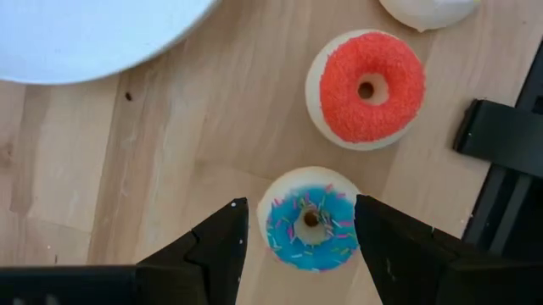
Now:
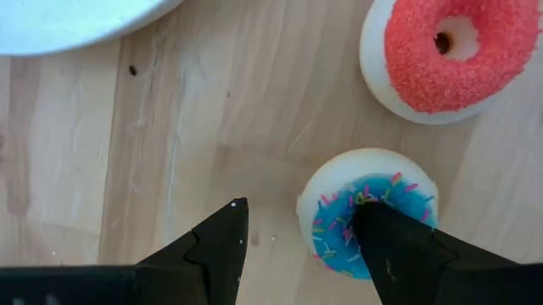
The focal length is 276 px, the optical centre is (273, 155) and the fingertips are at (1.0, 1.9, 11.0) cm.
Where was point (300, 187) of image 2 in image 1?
[260, 194]
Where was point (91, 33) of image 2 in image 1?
[103, 69]
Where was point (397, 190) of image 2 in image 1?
[330, 198]
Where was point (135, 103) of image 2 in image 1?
[129, 123]
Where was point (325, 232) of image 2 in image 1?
[274, 229]
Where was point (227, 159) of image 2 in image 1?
[203, 171]
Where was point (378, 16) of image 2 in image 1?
[316, 70]
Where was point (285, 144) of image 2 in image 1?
[249, 161]
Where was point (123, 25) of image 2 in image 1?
[125, 64]
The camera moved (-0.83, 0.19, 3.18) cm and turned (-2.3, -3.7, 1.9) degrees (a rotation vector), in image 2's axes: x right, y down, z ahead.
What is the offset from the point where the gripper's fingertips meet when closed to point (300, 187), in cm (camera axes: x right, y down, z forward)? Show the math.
Same point in image 1: (260, 194)
Lens distortion: small
Without the rotation = (260, 194) rotated by (2.3, 3.7, -1.9) degrees = (279, 183)
Parallax in x = 279 − 300 = -21 px
Pixels from centre = 279 − 273 = 6 px
Depth = (focal length × move right − pixels from centre × move ahead) ÷ parallax = (276 × (-0.83) − 6 × 3.18) ÷ (-21) = (-229.08 − 19.08) ÷ (-21) = -248.16 ÷ (-21) = 11.8 cm
Right of the camera = (x − centre x) × depth ÷ focal length = (300 − 273) × 11.8 ÷ 276 = 1.2 cm
Down from the camera = (y − centre y) × depth ÷ focal length = (187 − 155) × 11.8 ÷ 276 = 1.4 cm
Offset = (right, down, depth) − fingertips = (1.2, 1.4, 11.8) − (1.0, 1.9, 11.0) = (0.2, -0.5, 0.8) cm
Between the fingers? maybe
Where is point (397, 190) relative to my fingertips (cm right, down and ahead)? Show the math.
Same point in image 1: (330, 198)
Lens distortion: small
Without the rotation = (330, 198) rotated by (2.3, 3.7, -1.9) degrees = (350, 185)
Parallax in x = 350 − 397 = -47 px
Pixels from centre = 350 − 273 = 77 px
Depth = (focal length × move right − pixels from centre × move ahead) ÷ parallax = (276 × (-0.83) − 77 × 3.18) ÷ (-47) = (-229.08 − 244.86) ÷ (-47) = -473.94 ÷ (-47) = 10.1 cm
Right of the camera = (x − centre x) × depth ÷ focal length = (397 − 273) × 10.1 ÷ 276 = 4.5 cm
Down from the camera = (y − centre y) × depth ÷ focal length = (190 − 155) × 10.1 ÷ 276 = 1.3 cm
Offset = (right, down, depth) − fingertips = (4.5, 1.3, 10.1) − (1.0, 1.9, 11.0) = (3.5, -0.6, -0.9) cm
Between the fingers? maybe
